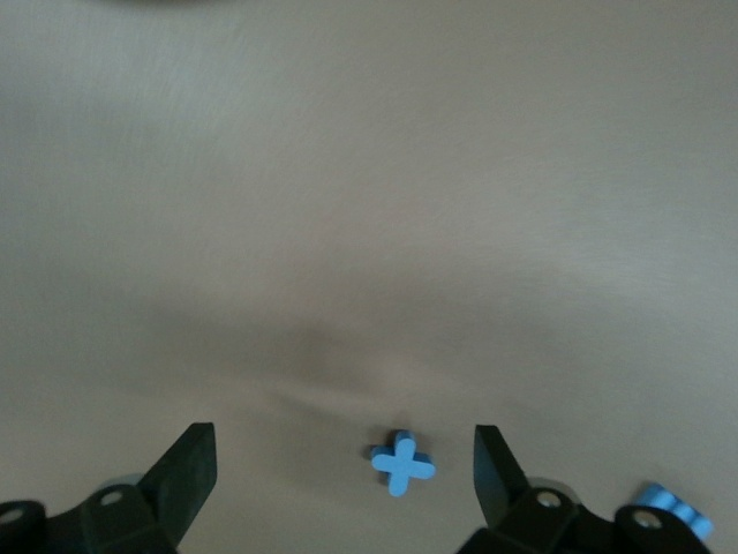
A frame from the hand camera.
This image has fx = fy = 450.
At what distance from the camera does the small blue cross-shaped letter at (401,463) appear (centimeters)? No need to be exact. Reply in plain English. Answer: From the lens, the small blue cross-shaped letter at (401,463) is about 21 centimeters away.
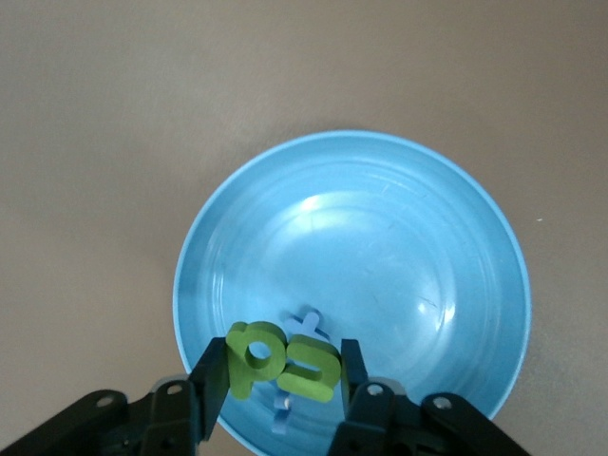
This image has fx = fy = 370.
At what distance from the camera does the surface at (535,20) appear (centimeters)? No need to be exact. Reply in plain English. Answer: From the lens, the surface at (535,20) is about 21 centimeters away.
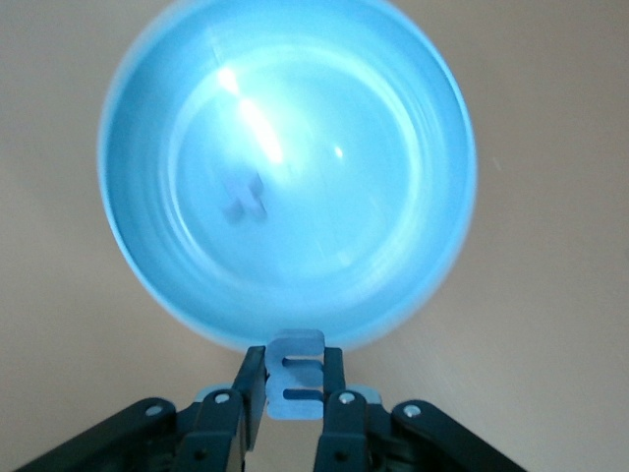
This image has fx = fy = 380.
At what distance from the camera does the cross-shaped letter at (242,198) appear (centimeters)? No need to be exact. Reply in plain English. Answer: From the lens, the cross-shaped letter at (242,198) is about 22 centimeters away.
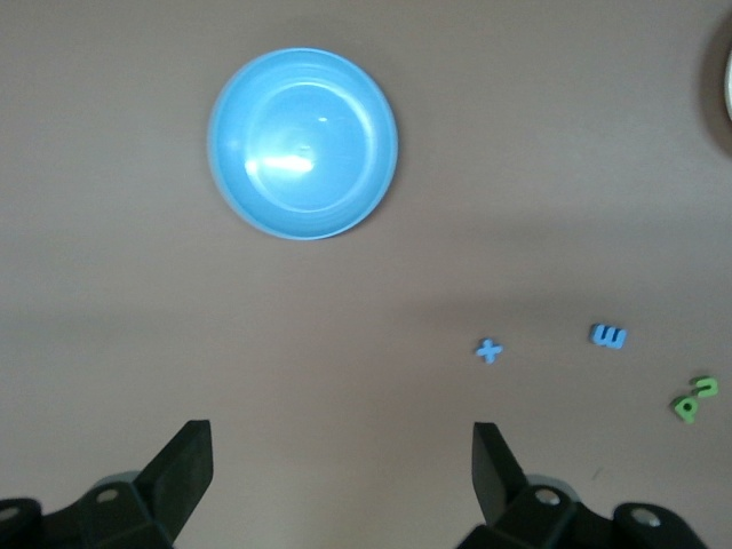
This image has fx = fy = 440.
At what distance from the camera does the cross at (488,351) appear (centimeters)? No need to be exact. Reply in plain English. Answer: From the lens, the cross at (488,351) is about 53 centimeters away.
